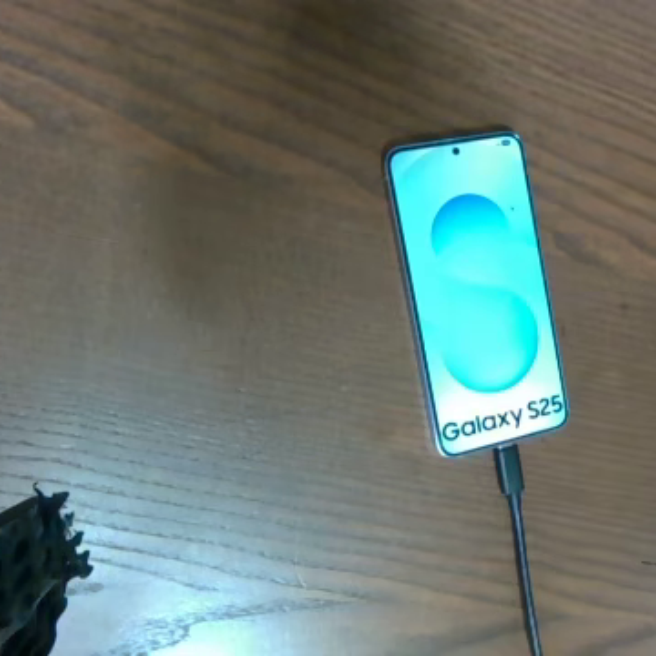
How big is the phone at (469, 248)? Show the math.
Actual size ~ 14.6 cm
Edges: (450, 137), (504, 444)
Size in the image = sqrt((504 - 450)**2 + (444 - 137)**2) = 312 px
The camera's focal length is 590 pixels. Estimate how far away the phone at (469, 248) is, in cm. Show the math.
Depth = focal length * actual size / size in the image = 590 * 14.6 / 312 = 27.6 cm
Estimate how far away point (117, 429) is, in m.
0.25
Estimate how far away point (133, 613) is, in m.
0.25
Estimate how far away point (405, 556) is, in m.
0.28
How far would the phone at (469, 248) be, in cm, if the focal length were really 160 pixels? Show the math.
Depth = focal length * actual size / size in the image = 160 * 14.6 / 312 = 7.5 cm
